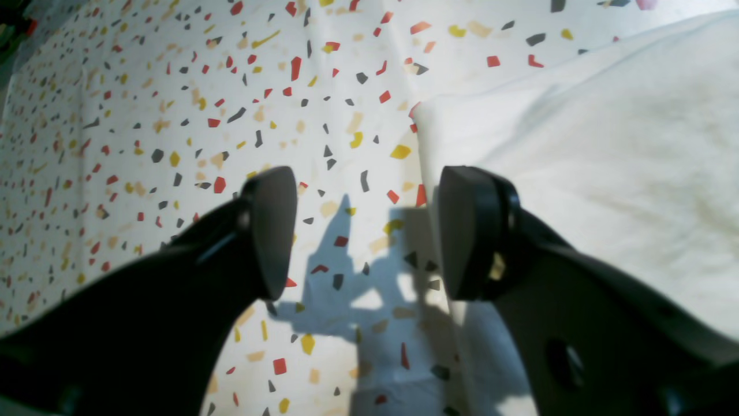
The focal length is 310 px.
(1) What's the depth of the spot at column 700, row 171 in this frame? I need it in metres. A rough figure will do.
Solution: 0.14 metres.
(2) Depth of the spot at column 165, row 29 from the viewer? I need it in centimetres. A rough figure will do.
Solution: 31 centimetres.
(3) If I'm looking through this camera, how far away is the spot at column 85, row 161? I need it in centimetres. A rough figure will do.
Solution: 32 centimetres.
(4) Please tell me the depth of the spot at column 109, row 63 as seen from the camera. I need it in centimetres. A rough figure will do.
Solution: 34 centimetres.
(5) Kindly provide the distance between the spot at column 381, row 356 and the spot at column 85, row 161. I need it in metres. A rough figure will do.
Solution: 0.35 metres.
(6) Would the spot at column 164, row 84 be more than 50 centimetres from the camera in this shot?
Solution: No.
